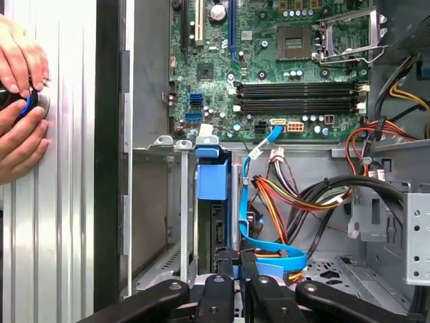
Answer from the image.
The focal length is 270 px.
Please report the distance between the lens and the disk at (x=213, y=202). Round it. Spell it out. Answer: twenty centimetres
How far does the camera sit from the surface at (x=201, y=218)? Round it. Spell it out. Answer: twenty centimetres
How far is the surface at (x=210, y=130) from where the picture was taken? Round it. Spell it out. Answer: twenty-nine centimetres
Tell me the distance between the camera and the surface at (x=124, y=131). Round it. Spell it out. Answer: twenty centimetres
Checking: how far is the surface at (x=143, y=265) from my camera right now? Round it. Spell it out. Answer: twenty-six centimetres
